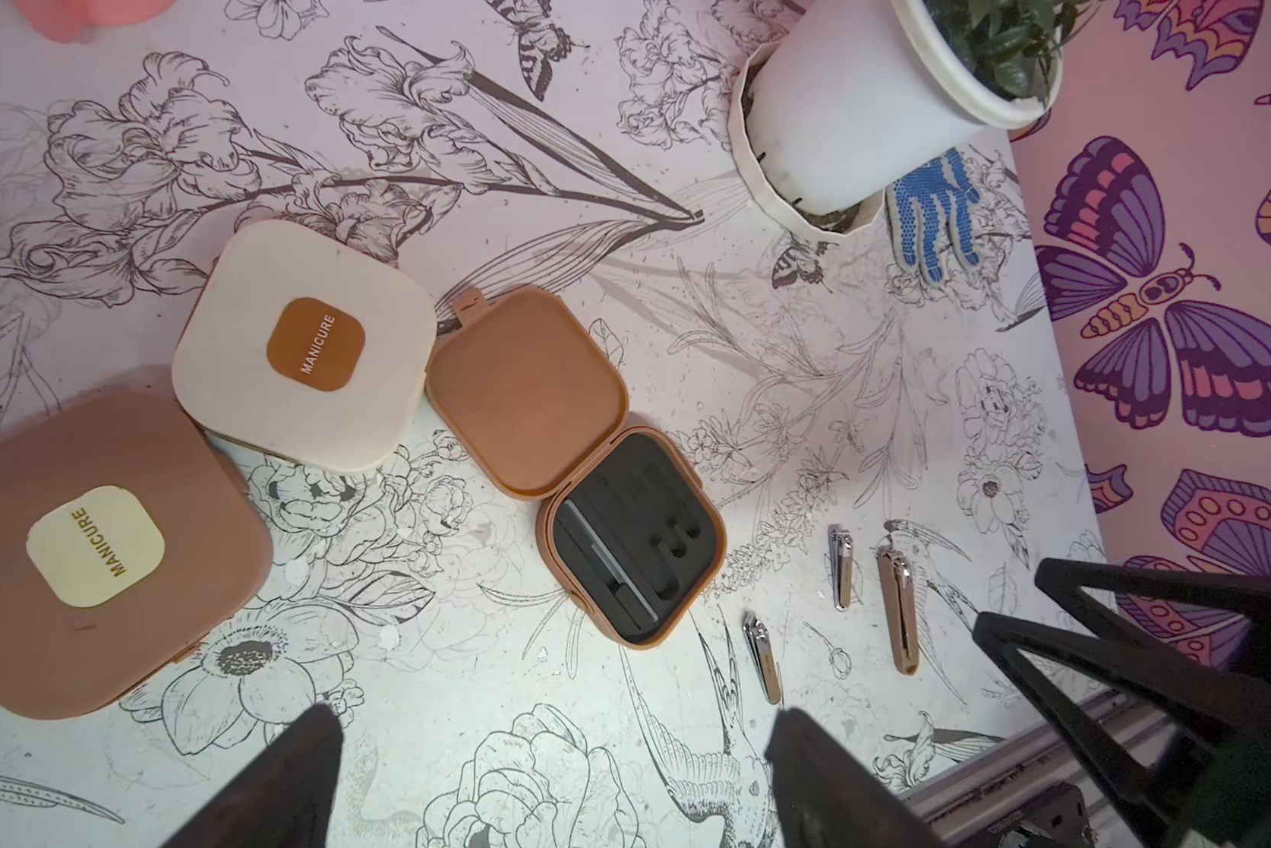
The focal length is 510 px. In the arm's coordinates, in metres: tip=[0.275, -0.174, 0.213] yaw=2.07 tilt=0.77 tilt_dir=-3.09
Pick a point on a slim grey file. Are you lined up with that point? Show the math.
Slim grey file: at (619, 569)
Where the gripper would land, going straight down: (418, 625)
Gap right in the picture ≈ 0.115 m
Gap up in the picture ≈ 0.026 m
Picture right, in the arm's axes = (cos(yaw), sin(yaw)) = (cos(2.07), sin(2.07)) = (-0.479, 0.878)
Picture up, in the arm's axes = (-sin(yaw), cos(yaw)) = (-0.878, -0.479)
Move = gap right · picture right + gap up · picture up = 0.115 · (-0.479, 0.878) + 0.026 · (-0.878, -0.479) = (-0.078, 0.089) m
Target = tip + move = (0.275, -0.174) + (-0.078, 0.089) = (0.197, -0.085) m
Distance to move = √((-0.078)² + 0.089²) = 0.118 m
Lined up (within 0.02 m)? 0.118 ≥ 0.02, so no
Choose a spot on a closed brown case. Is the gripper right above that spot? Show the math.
Closed brown case: at (80, 552)
Where the gripper would land, going straight down: (418, 625)
Gap right in the picture ≈ -0.142 m
Gap up in the picture ≈ 0.035 m
Picture right, in the arm's axes = (cos(yaw), sin(yaw)) = (cos(2.07), sin(2.07)) = (-0.479, 0.878)
Picture up, in the arm's axes = (-sin(yaw), cos(yaw)) = (-0.878, -0.479)
Move = gap right · picture right + gap up · picture up = -0.142 · (-0.479, 0.878) + 0.035 · (-0.878, -0.479) = (0.037, -0.141) m
Target = tip + move = (0.275, -0.174) + (0.037, -0.141) = (0.312, -0.315) m
Distance to move = √(0.037² + (-0.141)²) = 0.146 m
Lined up (within 0.02 m)? 0.146 ≥ 0.02, so no
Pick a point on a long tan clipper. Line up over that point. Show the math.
Long tan clipper: at (898, 612)
Where the gripper would land, going straight down: (418, 625)
Gap right in the picture ≈ 0.360 m
Gap up in the picture ≈ -0.006 m (as if seen from straight overhead; perspective puts the point's pixel above the landing spot)
Picture right, in the arm's axes = (cos(yaw), sin(yaw)) = (cos(2.07), sin(2.07)) = (-0.479, 0.878)
Picture up, in the arm's axes = (-sin(yaw), cos(yaw)) = (-0.878, -0.479)
Move = gap right · picture right + gap up · picture up = 0.360 · (-0.479, 0.878) + (-0.006) · (-0.878, -0.479) = (-0.167, 0.319) m
Target = tip + move = (0.275, -0.174) + (-0.167, 0.319) = (0.108, 0.145) m
Distance to move = √((-0.167)² + 0.319²) = 0.360 m
Lined up to begin with (within 0.02 m)? 0.360 ≥ 0.02, so no
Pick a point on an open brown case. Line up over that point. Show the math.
Open brown case: at (566, 450)
Where the gripper would land, going straight down: (418, 625)
Gap right in the picture ≈ 0.084 m
Gap up in the picture ≈ 0.095 m
Picture right, in the arm's axes = (cos(yaw), sin(yaw)) = (cos(2.07), sin(2.07)) = (-0.479, 0.878)
Picture up, in the arm's axes = (-sin(yaw), cos(yaw)) = (-0.878, -0.479)
Move = gap right · picture right + gap up · picture up = 0.084 · (-0.479, 0.878) + 0.095 · (-0.878, -0.479) = (-0.124, 0.028) m
Target = tip + move = (0.275, -0.174) + (-0.124, 0.028) = (0.151, -0.146) m
Distance to move = √((-0.124)² + 0.028²) = 0.127 m
Lined up to begin with (within 0.02 m)? 0.127 ≥ 0.02, so no
